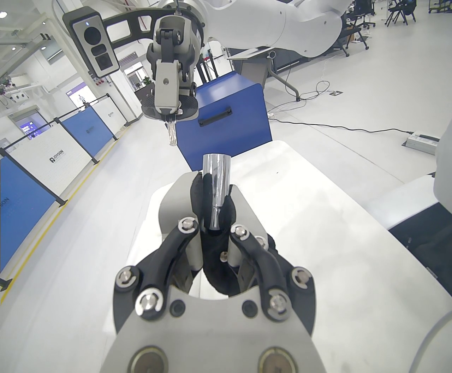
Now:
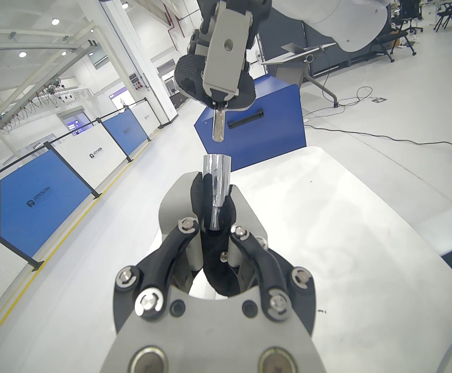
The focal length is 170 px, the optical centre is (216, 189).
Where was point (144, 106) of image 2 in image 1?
[107, 102]
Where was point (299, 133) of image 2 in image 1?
[264, 129]
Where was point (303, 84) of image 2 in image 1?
[267, 79]
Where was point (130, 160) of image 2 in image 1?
[96, 162]
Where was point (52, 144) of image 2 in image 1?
[6, 150]
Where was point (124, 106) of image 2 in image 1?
[84, 104]
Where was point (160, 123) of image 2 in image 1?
[126, 120]
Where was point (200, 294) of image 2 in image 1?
hidden
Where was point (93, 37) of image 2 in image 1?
[46, 30]
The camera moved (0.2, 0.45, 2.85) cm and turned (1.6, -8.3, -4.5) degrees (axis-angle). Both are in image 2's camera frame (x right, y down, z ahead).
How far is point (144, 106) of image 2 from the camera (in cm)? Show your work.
Same point in image 1: (107, 102)
Lens distortion: small
Without the rotation = (107, 102) rotated by (-1.6, 8.3, 4.5) degrees = (146, 107)
Shift in x = 146 - 144 = 2 px, too small to triangulate
Depth by eye ≈ 551.8 cm
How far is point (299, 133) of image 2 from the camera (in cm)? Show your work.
Same point in image 1: (264, 129)
Lens distortion: small
Without the rotation = (264, 129) rotated by (-1.6, 8.3, 4.5) degrees = (296, 136)
Shift in x = 296 - 299 = -3 px, too small to triangulate
Depth by eye ≈ 65.8 cm
